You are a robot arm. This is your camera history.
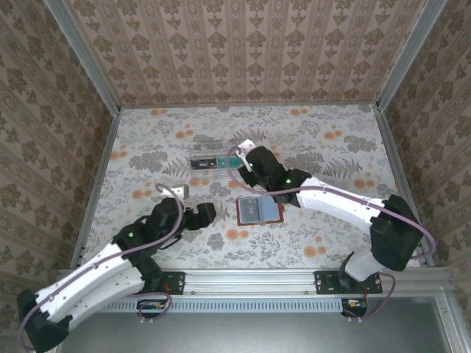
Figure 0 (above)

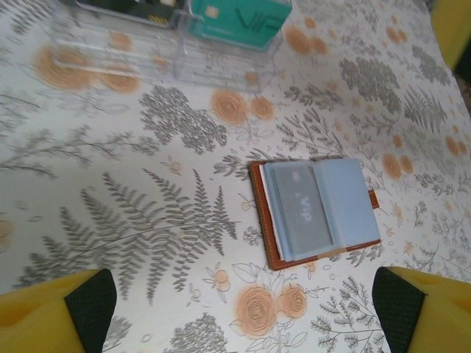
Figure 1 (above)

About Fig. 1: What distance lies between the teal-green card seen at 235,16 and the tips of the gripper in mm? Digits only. 247
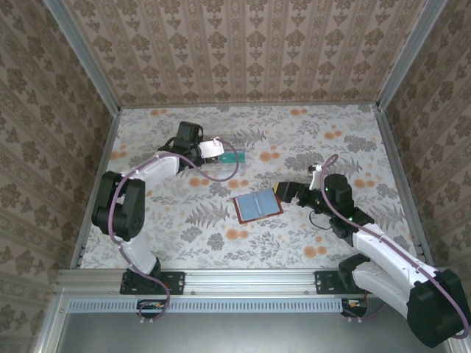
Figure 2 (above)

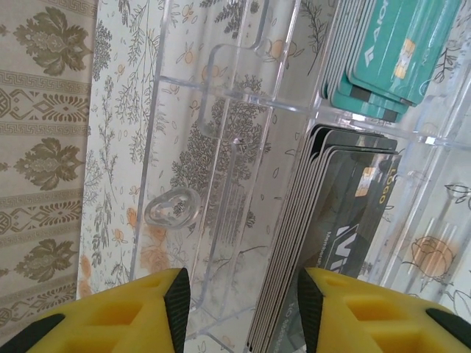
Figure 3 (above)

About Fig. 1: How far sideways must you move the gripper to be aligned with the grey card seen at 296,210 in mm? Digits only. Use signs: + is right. 55
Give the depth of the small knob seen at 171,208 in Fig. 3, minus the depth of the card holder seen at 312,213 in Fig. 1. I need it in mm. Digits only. -41
